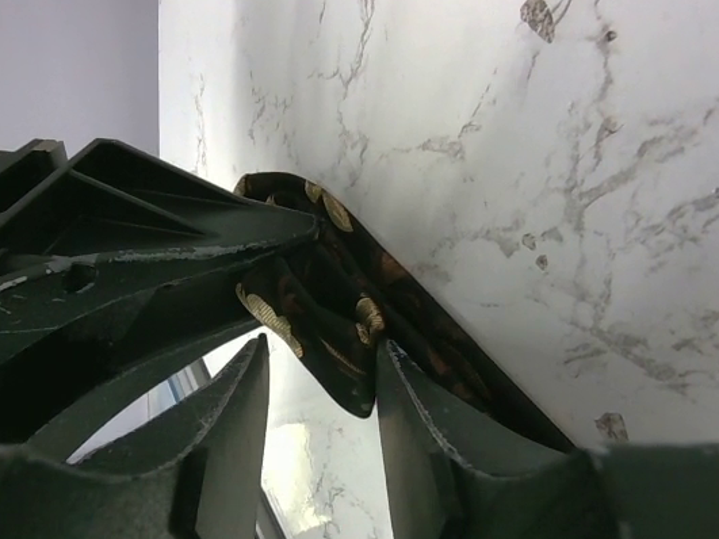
Less than 47 centimeters from the camera: is that where the surface at 347,486 is? -> Yes
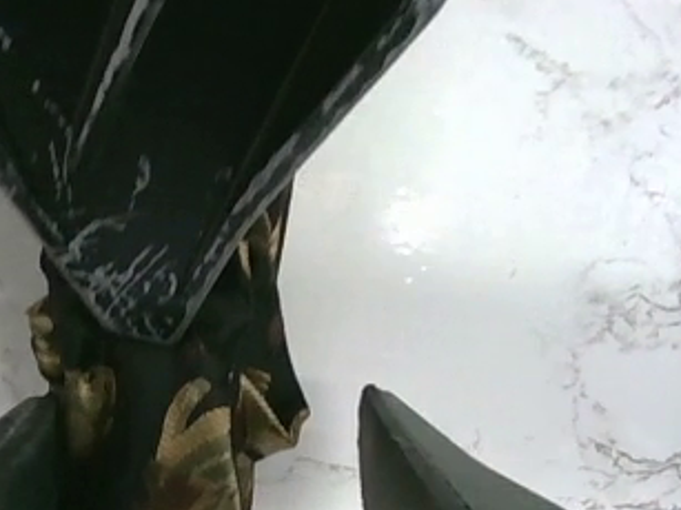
Less than 40 centimeters from the camera: is that where the surface at 608,378 is? -> Yes
